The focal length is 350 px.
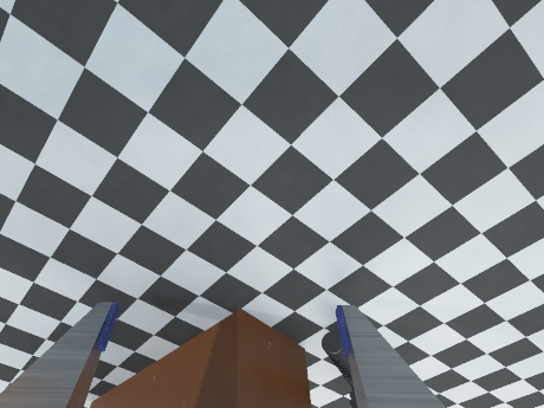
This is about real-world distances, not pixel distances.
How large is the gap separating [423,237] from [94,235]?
0.12 m

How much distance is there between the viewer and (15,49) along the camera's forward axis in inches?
3.26

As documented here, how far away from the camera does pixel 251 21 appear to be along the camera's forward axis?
0.08 m

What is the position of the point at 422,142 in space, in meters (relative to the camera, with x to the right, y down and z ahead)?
(0.042, -0.017, 0.102)

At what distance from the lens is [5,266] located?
0.12 meters

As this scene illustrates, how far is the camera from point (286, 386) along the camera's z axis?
13.7cm

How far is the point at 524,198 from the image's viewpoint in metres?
0.12

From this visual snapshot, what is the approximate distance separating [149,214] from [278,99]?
0.185ft

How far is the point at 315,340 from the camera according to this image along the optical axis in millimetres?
158

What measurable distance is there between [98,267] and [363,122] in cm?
10.6

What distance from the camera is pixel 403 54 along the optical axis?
0.09 metres

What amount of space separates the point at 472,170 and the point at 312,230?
0.167 ft

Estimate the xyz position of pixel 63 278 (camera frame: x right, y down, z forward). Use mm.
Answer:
(-82, 29, 130)

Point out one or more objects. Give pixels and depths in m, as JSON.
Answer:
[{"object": "block", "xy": [209, 406], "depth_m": 0.120}]

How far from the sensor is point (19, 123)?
9.4cm
